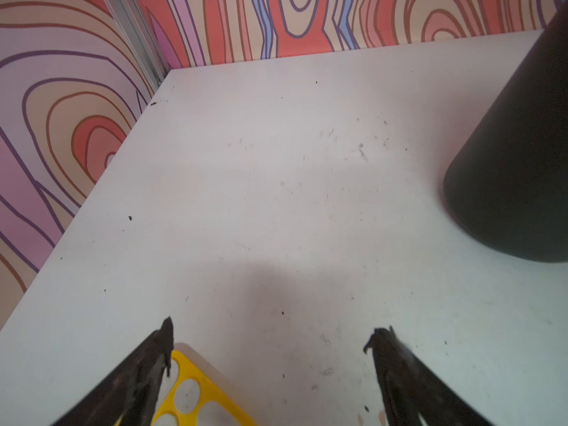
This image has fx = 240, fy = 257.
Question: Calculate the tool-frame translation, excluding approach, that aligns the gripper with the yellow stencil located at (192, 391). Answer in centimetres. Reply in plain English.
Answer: The alignment correction needed for the yellow stencil located at (192, 391) in the end effector's frame is 4.8 cm left and 7.3 cm down.

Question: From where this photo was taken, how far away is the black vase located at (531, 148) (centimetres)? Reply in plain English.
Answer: Estimated at 12.2 cm.

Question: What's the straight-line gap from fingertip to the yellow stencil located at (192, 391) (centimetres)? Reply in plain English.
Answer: The gap is 9.0 cm.

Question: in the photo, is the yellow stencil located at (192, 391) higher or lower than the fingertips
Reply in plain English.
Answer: The yellow stencil located at (192, 391) is lower in the photo.

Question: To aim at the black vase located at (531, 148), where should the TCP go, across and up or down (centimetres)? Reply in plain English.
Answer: 13.5 cm right and 5.9 cm up should do it.

